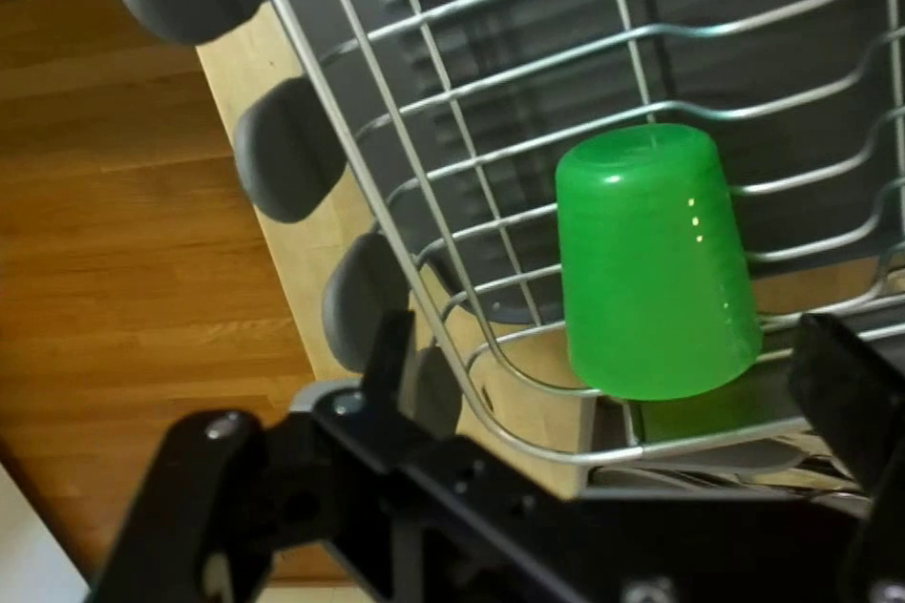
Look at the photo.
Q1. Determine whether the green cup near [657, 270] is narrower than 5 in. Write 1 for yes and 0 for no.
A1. 1

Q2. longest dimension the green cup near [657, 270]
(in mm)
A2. Around 102 mm, longest side.

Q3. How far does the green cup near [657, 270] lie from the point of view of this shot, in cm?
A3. 24.5 cm, roughly.

